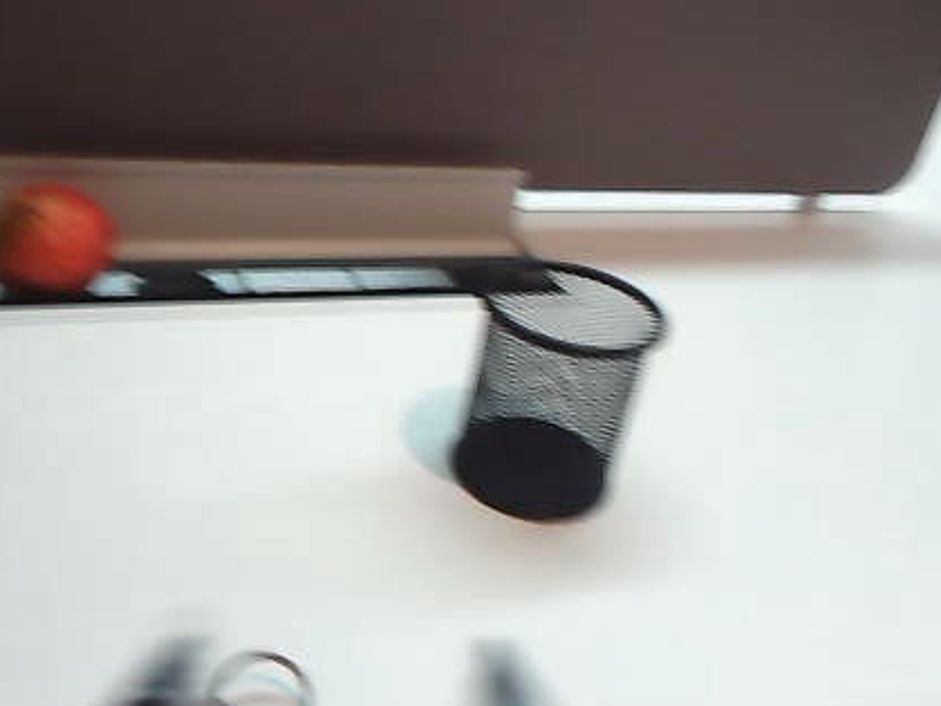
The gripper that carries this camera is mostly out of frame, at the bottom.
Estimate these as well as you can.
Question: hmm, the black basket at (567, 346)... left of my hand or right?
Answer: Right, as far as I can tell.

Question: Estimate how far from the lens the black basket is.
Answer: I'd say 44.1 cm.

